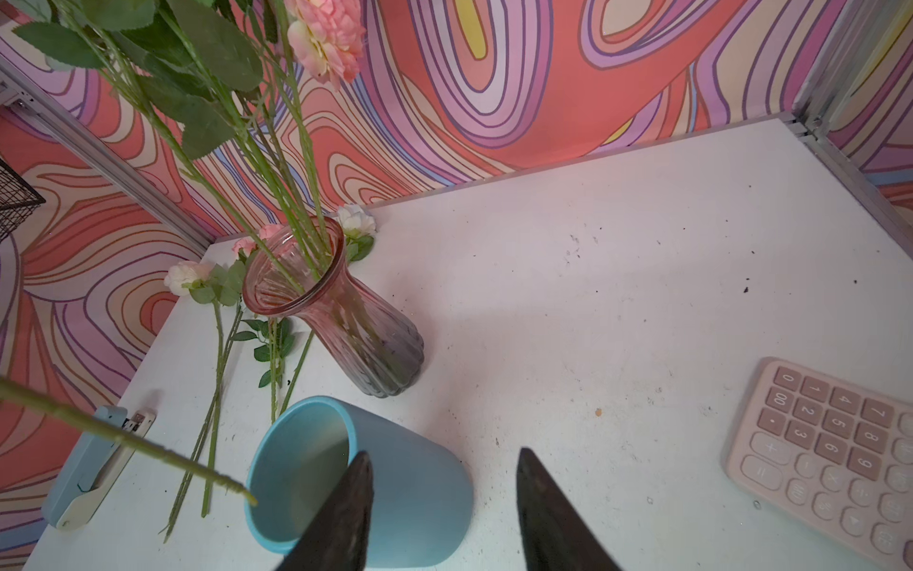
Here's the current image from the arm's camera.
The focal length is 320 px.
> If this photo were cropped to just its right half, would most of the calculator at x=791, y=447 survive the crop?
yes
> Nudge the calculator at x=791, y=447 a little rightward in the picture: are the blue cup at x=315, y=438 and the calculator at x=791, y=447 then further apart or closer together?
further apart
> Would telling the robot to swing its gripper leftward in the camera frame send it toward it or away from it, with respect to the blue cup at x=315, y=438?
toward it
